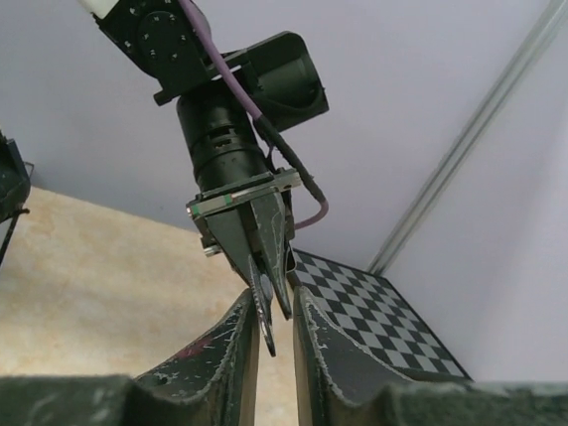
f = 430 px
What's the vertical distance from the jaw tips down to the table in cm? 27.3cm
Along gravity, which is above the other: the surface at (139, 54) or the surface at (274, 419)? the surface at (139, 54)
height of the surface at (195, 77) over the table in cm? 29.5cm
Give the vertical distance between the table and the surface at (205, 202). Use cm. 23.5cm
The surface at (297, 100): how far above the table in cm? 31.4cm
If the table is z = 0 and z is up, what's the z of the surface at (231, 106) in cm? 28.5cm
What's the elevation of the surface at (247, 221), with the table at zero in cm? 23.8cm
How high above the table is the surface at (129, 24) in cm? 30.5cm
